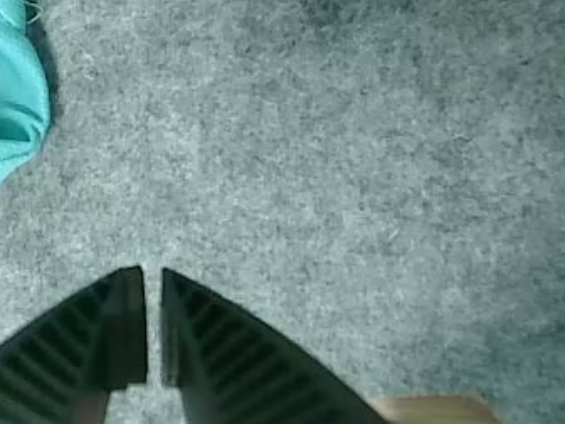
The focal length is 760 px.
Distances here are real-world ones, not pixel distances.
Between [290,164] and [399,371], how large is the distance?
3.10 inches

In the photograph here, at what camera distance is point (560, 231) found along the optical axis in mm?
236

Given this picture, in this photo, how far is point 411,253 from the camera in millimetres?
234

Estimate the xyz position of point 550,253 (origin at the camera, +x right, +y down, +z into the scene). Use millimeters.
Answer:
(77, 11, 239)

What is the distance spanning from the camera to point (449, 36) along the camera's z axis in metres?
0.207

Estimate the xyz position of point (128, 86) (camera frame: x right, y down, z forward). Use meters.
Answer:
(-0.042, -0.034, 0.203)

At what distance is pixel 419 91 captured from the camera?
21.3 cm

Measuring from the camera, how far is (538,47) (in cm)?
21.2

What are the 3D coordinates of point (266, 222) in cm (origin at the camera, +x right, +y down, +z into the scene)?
(-0.5, 0.3, 22.5)

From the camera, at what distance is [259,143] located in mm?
214

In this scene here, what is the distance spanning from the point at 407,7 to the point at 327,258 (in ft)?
0.249

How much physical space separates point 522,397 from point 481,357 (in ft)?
0.068

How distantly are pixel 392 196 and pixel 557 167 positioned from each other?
0.045 meters

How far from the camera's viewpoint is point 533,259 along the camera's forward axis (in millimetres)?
239

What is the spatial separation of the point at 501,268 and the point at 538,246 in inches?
0.47

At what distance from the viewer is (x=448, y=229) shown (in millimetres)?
232

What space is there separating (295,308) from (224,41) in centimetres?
8.6

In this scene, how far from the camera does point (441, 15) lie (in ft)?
0.672
